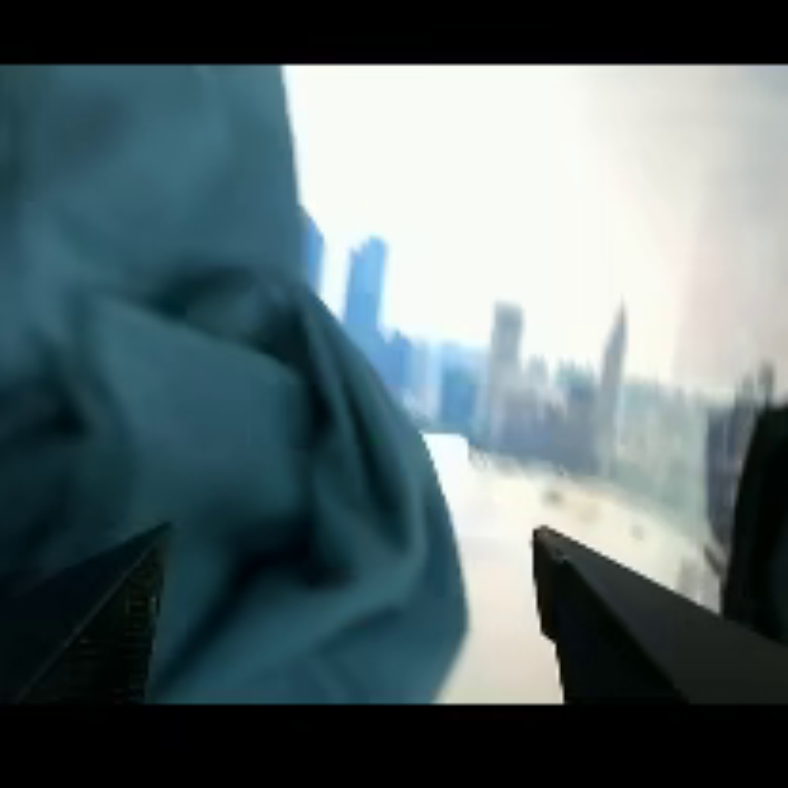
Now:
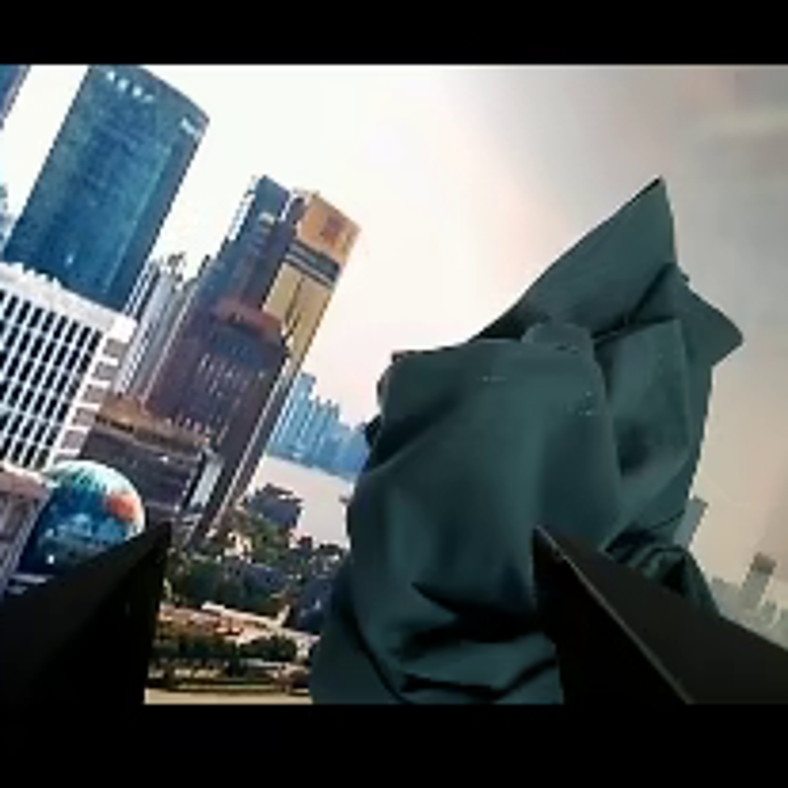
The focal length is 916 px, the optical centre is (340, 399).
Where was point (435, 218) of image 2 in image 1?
out of view
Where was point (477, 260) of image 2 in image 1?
out of view
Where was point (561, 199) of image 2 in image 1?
out of view
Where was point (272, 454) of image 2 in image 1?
out of view
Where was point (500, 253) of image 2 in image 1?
out of view
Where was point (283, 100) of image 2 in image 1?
out of view
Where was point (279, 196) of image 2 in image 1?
out of view
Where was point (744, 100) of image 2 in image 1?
out of view
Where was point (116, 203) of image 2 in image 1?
out of view
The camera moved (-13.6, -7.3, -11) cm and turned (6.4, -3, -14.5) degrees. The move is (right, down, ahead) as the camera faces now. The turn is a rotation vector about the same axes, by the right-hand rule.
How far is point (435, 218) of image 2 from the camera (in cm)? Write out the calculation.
Match in image 1: out of view, so can't triangulate
Depth ≈ 32.7 cm
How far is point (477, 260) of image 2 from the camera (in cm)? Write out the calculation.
Match in image 1: out of view, so can't triangulate
Depth ≈ 34.4 cm
